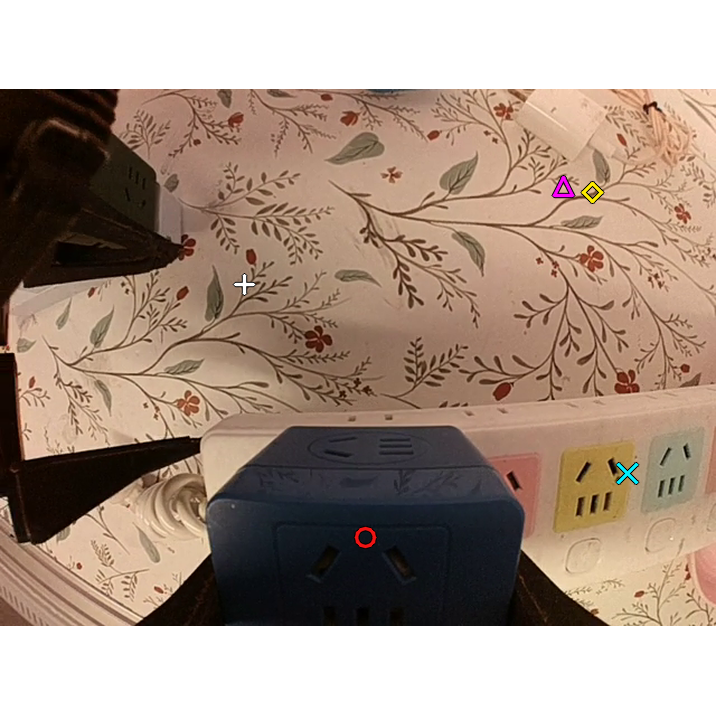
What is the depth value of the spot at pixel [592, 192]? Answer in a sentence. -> Along the camera's viewing axis, the spot at pixel [592, 192] is 7.3in out.
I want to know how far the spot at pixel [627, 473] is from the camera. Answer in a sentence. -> From the viewpoint of this photo, the spot at pixel [627, 473] is 4.4in away.
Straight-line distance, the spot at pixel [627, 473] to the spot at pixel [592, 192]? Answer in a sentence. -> As the crow flies, the spot at pixel [627, 473] to the spot at pixel [592, 192] is 6.5in.
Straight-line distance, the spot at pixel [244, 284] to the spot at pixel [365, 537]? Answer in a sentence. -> A straight line from the spot at pixel [244, 284] to the spot at pixel [365, 537] would be 7.0in long.
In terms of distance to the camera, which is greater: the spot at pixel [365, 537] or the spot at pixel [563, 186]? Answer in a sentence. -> Between the spot at pixel [365, 537] and the spot at pixel [563, 186], the one lying at greater depth is the spot at pixel [563, 186].
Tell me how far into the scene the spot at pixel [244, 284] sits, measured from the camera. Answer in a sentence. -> The camera is separated from the spot at pixel [244, 284] by 8.2in.
